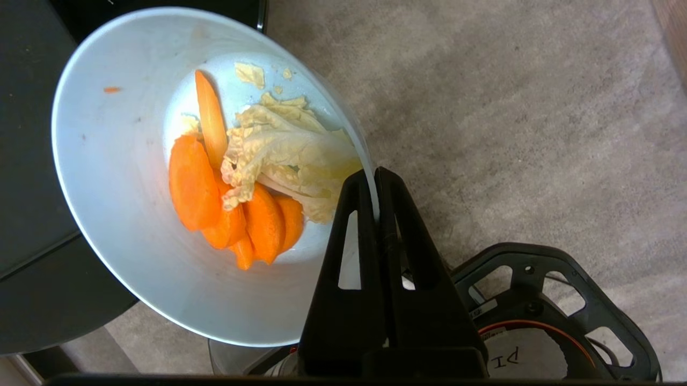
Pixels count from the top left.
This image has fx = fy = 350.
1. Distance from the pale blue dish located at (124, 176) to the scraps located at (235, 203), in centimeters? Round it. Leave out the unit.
6
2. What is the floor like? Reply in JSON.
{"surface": "floor", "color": "greyish beige", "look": "mottled"}
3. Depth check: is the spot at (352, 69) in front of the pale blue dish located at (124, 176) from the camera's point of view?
No.
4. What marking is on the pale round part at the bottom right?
Dark handwritten letters
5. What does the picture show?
A black gripper holds the rim of a white bowl containing carrot pieces and pale leafy vegetable scraps above a mottled floor.
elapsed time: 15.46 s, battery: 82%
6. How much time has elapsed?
The elapsed time is 15.46 s.
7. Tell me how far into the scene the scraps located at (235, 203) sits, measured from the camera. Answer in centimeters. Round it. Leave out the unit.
14
